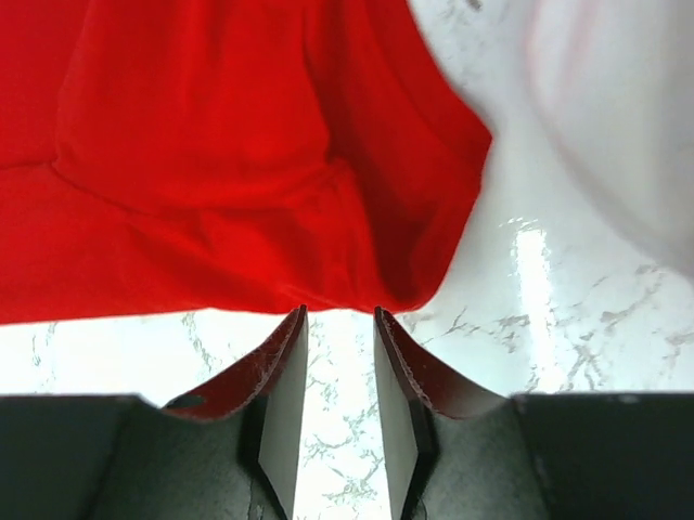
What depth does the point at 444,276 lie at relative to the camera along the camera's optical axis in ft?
0.65

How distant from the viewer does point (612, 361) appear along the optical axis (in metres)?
0.19

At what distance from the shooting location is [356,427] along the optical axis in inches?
9.15

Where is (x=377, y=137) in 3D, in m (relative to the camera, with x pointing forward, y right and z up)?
(0.199, 0.015, 0.058)

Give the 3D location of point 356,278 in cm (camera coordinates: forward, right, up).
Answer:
(19.7, 0.5, -0.8)

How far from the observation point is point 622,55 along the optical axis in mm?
166

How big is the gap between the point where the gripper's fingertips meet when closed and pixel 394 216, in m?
0.07

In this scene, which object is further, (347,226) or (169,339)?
(169,339)

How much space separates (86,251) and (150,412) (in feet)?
0.90

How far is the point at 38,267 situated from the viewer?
283mm

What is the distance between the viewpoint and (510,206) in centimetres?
19.0

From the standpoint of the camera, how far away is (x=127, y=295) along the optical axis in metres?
0.26

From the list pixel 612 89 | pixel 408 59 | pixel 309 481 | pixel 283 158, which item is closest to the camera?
pixel 612 89

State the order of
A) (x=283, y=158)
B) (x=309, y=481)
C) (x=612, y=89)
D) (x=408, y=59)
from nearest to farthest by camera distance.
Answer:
(x=612, y=89)
(x=408, y=59)
(x=283, y=158)
(x=309, y=481)

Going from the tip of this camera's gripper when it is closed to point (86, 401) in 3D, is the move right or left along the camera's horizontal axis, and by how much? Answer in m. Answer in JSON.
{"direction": "left", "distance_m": 0.020}

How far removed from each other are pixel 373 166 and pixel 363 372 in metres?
0.11

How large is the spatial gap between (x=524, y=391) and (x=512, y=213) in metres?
0.09

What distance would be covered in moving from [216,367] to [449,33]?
0.22 metres

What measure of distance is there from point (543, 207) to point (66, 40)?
27.7cm

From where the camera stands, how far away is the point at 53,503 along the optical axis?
30mm

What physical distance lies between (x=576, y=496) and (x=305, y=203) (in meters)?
0.19

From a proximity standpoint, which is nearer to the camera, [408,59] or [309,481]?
[408,59]

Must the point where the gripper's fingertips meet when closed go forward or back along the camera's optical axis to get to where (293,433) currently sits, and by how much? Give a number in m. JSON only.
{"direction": "back", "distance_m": 0.041}

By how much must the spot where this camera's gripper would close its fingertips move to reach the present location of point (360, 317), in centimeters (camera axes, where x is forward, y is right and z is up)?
(7.2, 1.0, -0.9)

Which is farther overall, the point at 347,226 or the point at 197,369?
the point at 197,369

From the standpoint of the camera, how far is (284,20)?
0.20 meters

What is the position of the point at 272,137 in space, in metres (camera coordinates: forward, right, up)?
(0.214, -0.037, 0.063)
